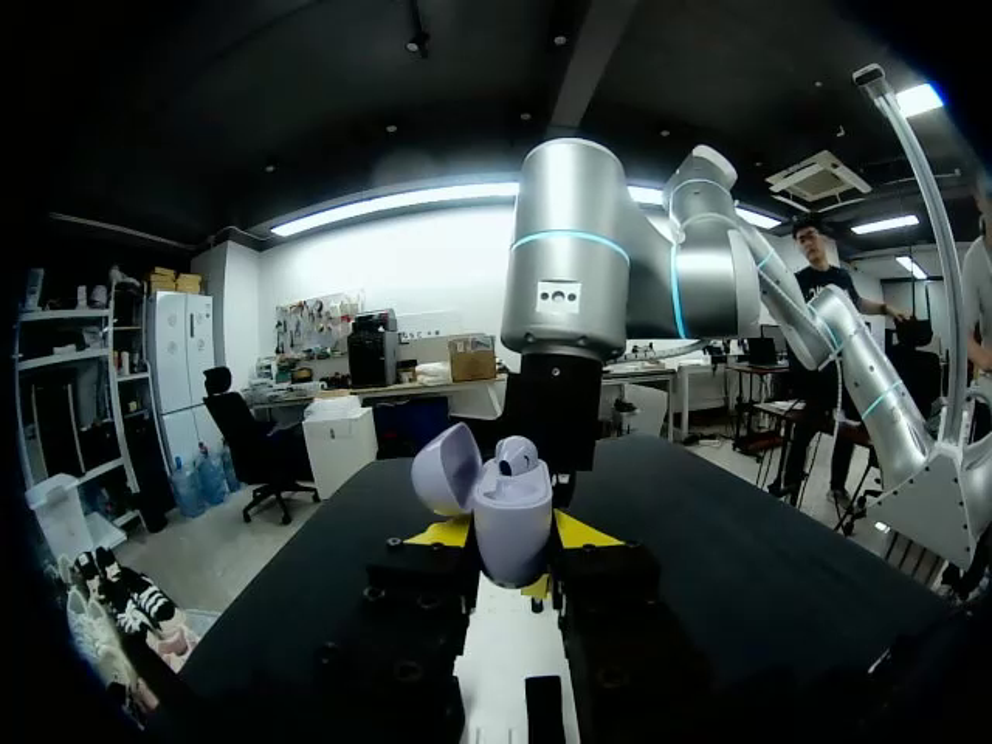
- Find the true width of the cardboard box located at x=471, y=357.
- 347 mm.
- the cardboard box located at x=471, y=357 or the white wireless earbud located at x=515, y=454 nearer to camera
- The white wireless earbud.
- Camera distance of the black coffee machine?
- 2546 mm.
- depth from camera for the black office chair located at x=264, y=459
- 1652 mm.
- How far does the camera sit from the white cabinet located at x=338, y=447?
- 1953 mm.
